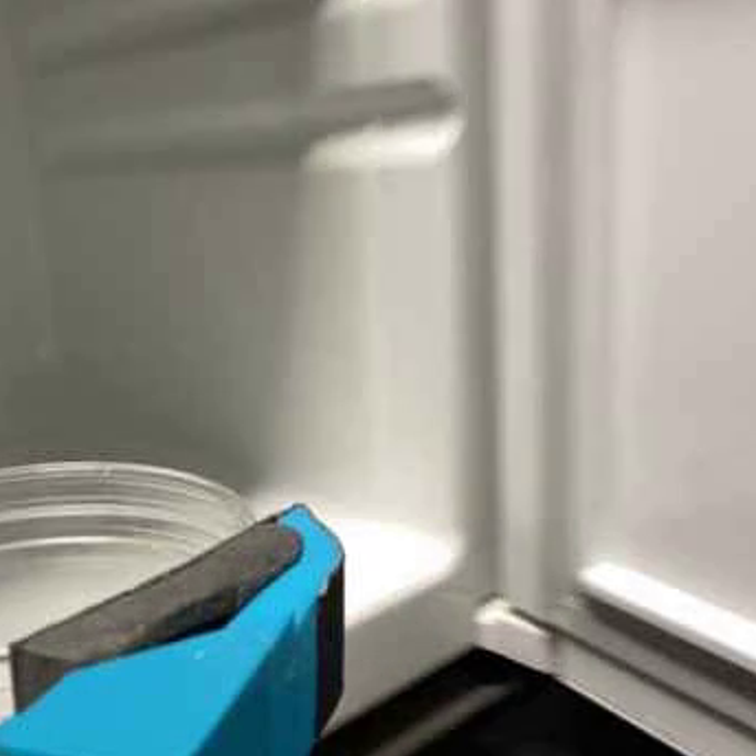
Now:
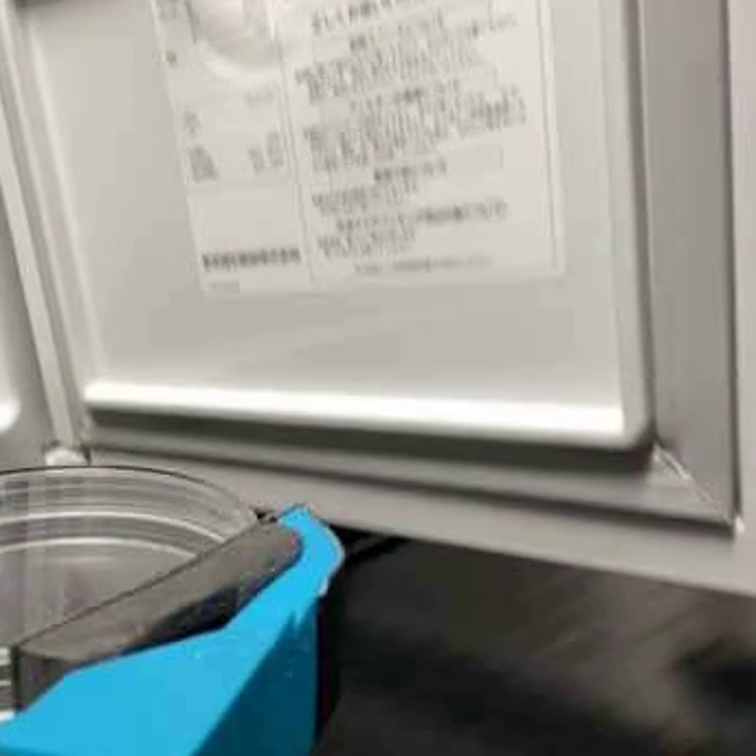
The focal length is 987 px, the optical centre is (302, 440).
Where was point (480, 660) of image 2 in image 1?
out of view
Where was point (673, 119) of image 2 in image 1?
out of view
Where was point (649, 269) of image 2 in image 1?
out of view
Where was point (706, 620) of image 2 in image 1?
out of view
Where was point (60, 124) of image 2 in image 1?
[649, 167]
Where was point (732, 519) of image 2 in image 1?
out of view
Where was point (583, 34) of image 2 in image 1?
out of view
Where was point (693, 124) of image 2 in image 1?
out of view
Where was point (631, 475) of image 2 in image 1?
out of view
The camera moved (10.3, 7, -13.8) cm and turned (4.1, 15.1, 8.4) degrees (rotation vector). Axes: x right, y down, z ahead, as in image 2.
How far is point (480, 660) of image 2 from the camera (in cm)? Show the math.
Same point in image 1: out of view, so can't triangulate
Depth ≈ 31.4 cm
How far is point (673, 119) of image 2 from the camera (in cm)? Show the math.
Same point in image 1: out of view, so can't triangulate
Depth ≈ 23.6 cm
